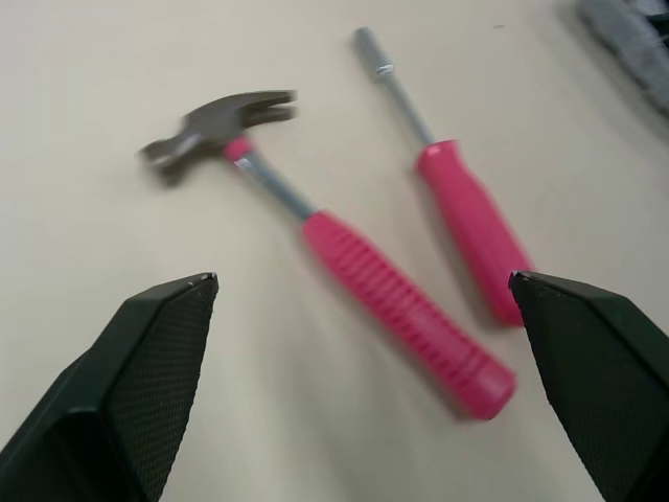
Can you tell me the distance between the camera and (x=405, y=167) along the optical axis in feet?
0.64

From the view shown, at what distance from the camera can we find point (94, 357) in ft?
0.21

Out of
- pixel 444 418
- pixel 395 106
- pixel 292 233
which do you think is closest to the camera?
pixel 444 418

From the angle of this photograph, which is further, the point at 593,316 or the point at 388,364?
the point at 388,364

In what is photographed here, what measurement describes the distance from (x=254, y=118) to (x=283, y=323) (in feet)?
0.32

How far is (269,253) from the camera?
0.18 m

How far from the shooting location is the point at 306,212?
18.1 cm

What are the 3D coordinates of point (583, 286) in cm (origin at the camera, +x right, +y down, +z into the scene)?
(5.0, 0.6, 8.2)

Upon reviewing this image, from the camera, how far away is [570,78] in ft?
0.72

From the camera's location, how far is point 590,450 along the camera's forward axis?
7.2cm

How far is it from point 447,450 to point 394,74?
17.9 centimetres

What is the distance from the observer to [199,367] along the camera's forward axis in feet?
0.29

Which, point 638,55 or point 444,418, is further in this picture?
point 638,55

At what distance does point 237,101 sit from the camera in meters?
0.19

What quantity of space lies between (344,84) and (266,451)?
0.17 m

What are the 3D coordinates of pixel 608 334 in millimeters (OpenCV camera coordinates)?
(45, 13, 67)

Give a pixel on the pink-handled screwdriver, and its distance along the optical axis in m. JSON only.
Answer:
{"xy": [460, 209], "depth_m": 0.179}

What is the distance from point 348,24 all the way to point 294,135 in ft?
0.27
